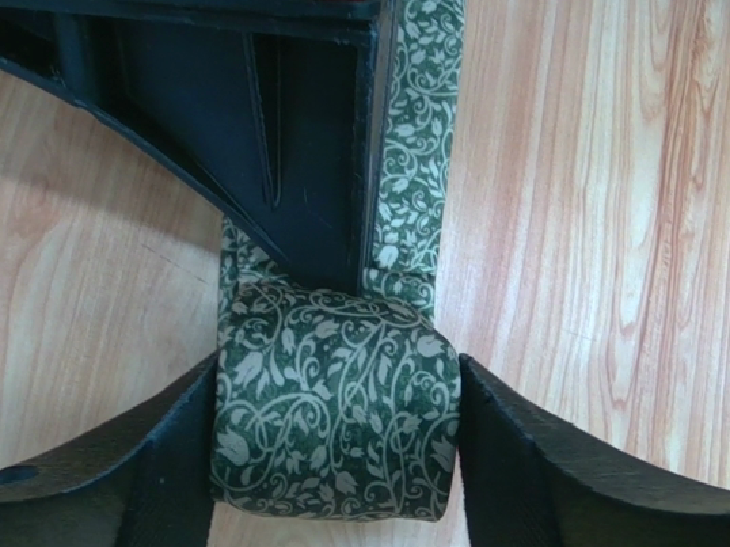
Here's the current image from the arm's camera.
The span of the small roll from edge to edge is forty-nine millimetres.
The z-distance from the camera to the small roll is one hundred twenty millimetres.
